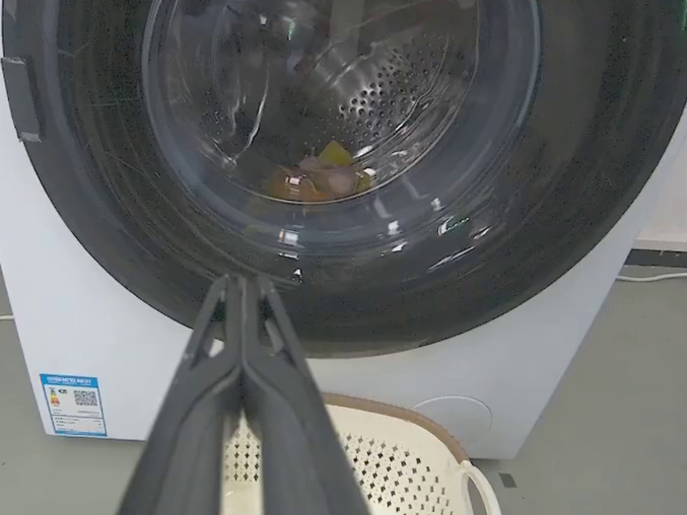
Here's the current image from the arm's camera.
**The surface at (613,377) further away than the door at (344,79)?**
yes

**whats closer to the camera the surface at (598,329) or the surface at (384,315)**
the surface at (384,315)

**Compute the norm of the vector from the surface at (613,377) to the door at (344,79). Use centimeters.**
about 73.4 cm

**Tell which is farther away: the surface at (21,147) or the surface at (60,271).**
the surface at (60,271)

